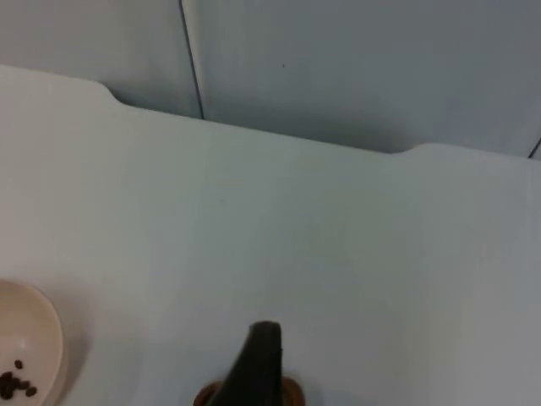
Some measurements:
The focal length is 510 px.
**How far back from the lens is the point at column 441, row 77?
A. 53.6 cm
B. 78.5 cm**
A

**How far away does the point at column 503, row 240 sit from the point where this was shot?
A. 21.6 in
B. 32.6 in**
A

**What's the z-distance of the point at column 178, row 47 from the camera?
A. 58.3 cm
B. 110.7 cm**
A

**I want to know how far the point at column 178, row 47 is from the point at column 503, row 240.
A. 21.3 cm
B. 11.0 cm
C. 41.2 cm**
C

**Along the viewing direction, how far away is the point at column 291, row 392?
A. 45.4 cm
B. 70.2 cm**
A

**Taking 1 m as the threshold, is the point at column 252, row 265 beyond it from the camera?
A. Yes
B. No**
B

